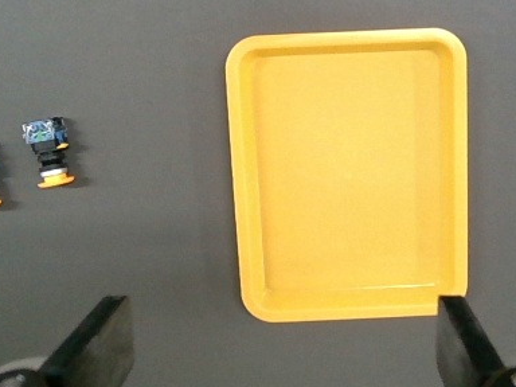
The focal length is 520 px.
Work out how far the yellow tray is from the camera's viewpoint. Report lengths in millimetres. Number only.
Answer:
605
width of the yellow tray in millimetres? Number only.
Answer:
261
